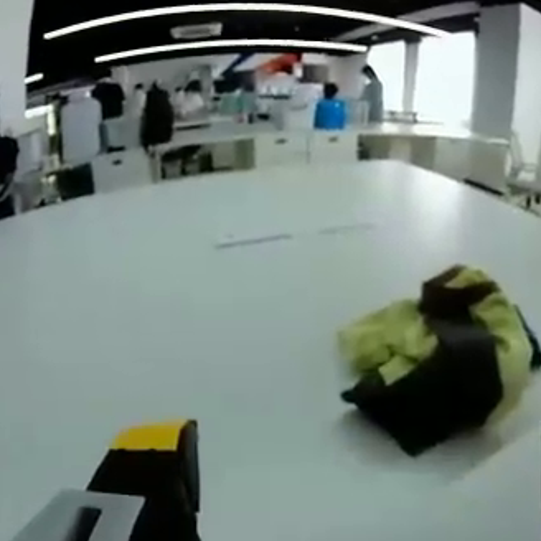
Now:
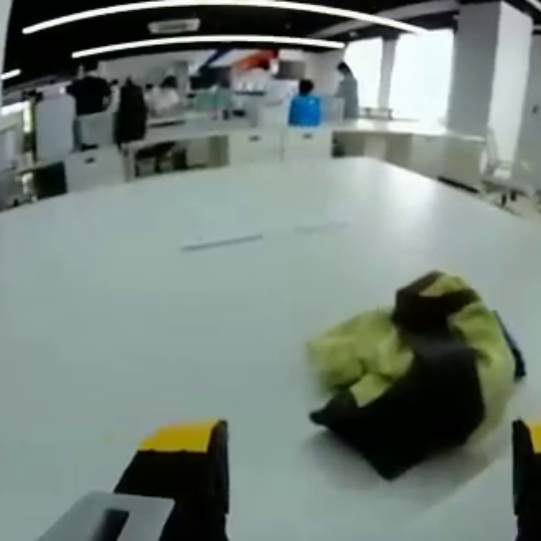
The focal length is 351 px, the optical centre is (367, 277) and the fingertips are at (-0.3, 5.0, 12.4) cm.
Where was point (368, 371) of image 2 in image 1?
[396, 354]
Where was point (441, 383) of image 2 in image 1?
[463, 366]
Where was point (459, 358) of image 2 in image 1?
[480, 344]
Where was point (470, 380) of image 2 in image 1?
[490, 364]
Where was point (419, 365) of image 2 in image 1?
[443, 349]
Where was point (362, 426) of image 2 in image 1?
[389, 404]
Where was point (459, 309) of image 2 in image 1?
[481, 299]
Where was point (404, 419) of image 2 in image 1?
[429, 399]
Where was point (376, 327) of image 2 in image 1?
[404, 316]
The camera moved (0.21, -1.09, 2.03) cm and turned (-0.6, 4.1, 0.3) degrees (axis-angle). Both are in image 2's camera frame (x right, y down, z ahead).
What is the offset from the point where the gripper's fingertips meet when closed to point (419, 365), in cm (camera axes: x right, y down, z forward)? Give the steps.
Same point in image 1: (443, 349)
Lens distortion: small
Corrected for the turn = (443, 349) rotated by (0.6, -4.1, -0.3) degrees = (417, 344)
Parallax in y = 344 - 365 = -21 px
Pixels from centre = 344 - 277 = 67 px
Depth = (focal length · move down - pixels from centre · move ahead) / parallax = (351 · (-1.09) - 67 · 2.03) / (-21) = (-382.59 - 136.01) / (-21) = -518.6 / (-21) = 24.7 cm
Right of the camera ≈ 3.8 cm
Down from the camera ≈ 6.4 cm
Offset = (right, down, depth) - fingertips = (3.8, 6.4, 24.7) - (-0.3, 5.0, 12.4) = (4.1, 1.4, 12.3) cm
Is that point where the fingertips would close? no
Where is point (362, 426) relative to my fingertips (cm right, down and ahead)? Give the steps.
Same point in image 1: (389, 404)
Lens distortion: too large to triangulate
Depth ≈ 22.9 cm
Right of the camera ≈ -0.4 cm
Down from the camera ≈ 10.4 cm
Offset = (right, down, depth) - fingertips = (-0.4, 10.4, 22.9) - (-0.3, 5.0, 12.4) = (-0.1, 5.4, 10.5) cm
Is that point where the fingertips would close? no
